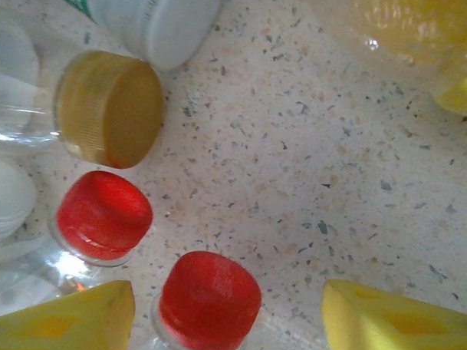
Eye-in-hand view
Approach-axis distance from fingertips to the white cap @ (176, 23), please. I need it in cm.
4.2 centimetres.
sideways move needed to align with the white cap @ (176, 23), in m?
Left by 0.017 metres.
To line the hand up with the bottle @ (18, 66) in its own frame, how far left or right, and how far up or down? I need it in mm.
Left by 78 millimetres / up by 63 millimetres.
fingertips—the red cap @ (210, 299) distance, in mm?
11 millimetres.
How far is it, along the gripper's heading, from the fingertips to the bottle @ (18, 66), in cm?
5.1 centimetres.
